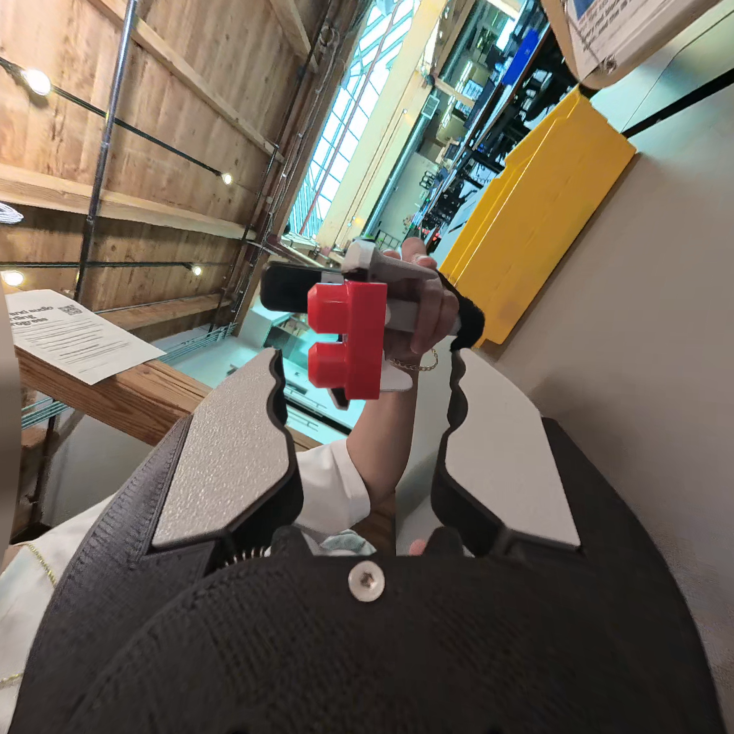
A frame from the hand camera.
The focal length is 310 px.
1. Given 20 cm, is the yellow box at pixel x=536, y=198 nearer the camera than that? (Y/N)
N.
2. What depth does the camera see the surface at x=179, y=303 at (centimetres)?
442.2 cm.
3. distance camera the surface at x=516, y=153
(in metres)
0.495 m.
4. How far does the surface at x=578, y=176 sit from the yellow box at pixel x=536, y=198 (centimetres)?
5.1 cm.
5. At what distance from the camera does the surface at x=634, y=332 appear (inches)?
9.2 in.
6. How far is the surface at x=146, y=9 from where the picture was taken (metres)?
2.273 m.
